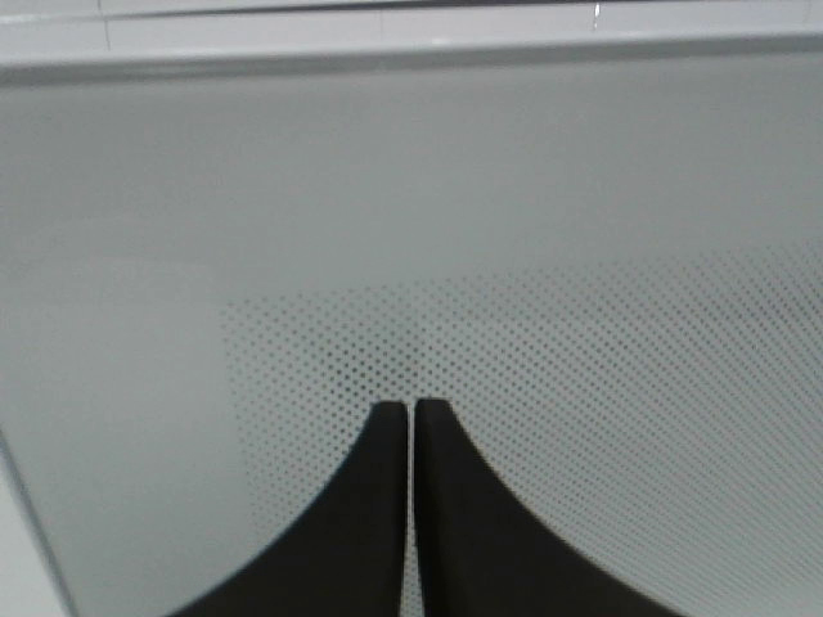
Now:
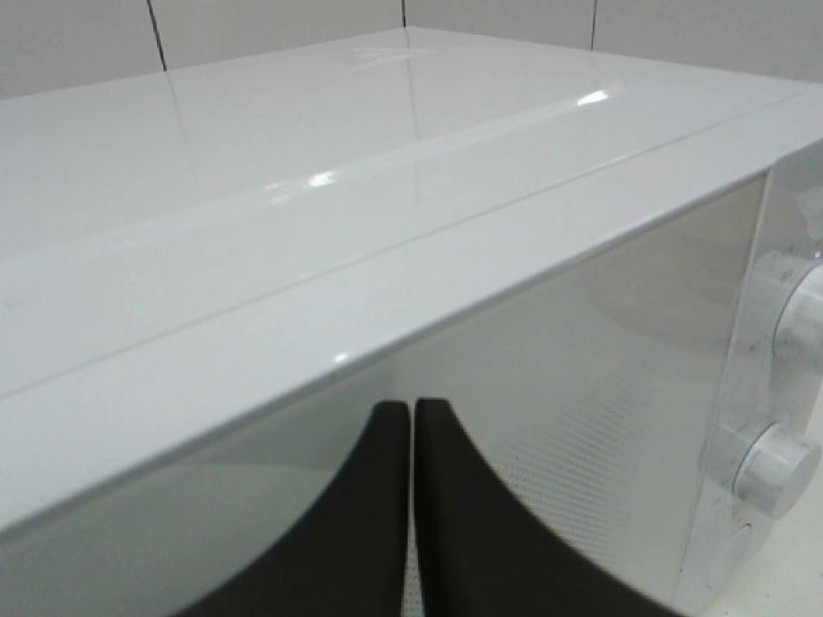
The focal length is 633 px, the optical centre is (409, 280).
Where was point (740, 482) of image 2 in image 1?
out of view
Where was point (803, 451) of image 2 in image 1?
out of view
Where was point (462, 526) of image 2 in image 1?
on the gripper
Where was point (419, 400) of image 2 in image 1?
on the gripper
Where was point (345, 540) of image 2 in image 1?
on the gripper
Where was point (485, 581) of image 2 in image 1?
on the gripper
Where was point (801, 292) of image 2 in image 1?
out of view
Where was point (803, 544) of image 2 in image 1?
out of view
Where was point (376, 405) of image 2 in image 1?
on the gripper
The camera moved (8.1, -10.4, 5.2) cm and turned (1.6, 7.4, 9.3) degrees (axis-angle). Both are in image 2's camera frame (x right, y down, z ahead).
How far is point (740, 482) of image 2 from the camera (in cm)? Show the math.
Same point in image 1: out of view, so can't triangulate
Depth by eye ≈ 25.1 cm
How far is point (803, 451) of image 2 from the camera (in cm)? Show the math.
Same point in image 1: out of view, so can't triangulate
Depth by eye ≈ 24.4 cm
